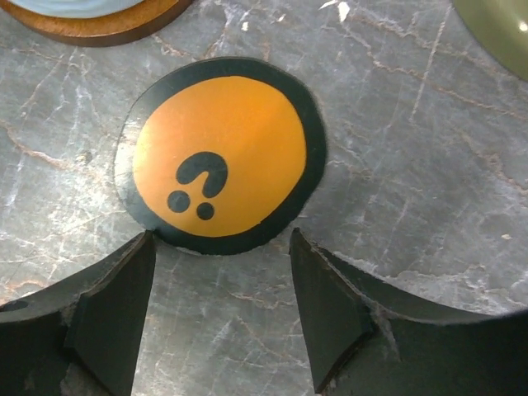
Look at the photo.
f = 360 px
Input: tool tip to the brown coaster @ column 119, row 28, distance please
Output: 9.4 centimetres
